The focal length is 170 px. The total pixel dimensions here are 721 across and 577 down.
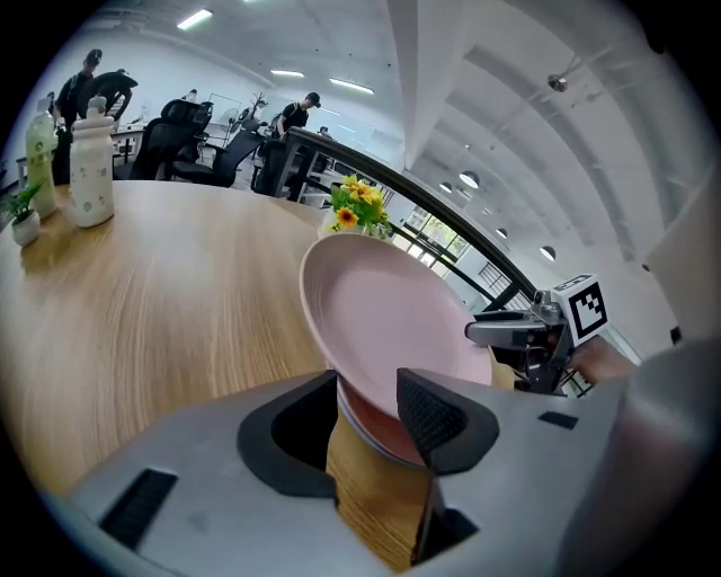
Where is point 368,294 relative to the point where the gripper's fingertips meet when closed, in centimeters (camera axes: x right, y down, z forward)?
(-0.2, -4.5, 9.6)

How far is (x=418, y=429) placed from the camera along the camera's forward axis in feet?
0.269

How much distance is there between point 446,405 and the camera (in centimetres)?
6.5

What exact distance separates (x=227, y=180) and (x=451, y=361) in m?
2.075

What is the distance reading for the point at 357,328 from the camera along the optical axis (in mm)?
166

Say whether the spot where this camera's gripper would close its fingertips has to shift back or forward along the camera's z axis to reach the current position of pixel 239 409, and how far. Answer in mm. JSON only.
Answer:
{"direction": "back", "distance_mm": 56}

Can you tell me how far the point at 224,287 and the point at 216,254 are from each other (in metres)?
0.071

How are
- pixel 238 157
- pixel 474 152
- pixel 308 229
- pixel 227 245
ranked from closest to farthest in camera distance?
pixel 227 245 → pixel 308 229 → pixel 238 157 → pixel 474 152

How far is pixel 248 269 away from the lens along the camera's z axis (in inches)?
8.38

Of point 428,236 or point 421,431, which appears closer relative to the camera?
point 421,431

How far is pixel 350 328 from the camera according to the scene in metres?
0.161

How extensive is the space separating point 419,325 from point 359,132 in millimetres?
5834

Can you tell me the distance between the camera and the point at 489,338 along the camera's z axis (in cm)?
17.9

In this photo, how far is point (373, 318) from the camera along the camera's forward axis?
0.616 ft

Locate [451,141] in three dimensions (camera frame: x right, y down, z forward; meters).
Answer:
(2.460, -4.134, 3.577)

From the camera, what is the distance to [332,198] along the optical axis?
0.341m

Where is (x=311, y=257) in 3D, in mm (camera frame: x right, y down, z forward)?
(-49, -29, 154)

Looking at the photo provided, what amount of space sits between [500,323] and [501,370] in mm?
330

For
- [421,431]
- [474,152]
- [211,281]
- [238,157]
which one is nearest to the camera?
[421,431]

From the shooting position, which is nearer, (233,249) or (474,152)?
(233,249)

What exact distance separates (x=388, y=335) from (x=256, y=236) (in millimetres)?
284

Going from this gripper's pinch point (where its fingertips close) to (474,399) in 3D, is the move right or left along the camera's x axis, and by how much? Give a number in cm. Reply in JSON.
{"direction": "right", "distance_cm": 4.3}

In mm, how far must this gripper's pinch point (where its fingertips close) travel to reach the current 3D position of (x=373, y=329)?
68

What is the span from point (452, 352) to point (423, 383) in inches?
5.58

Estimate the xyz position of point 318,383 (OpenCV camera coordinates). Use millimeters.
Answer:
(-26, 54, 87)

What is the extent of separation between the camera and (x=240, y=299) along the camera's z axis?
175 mm

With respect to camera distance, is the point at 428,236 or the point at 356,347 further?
the point at 428,236
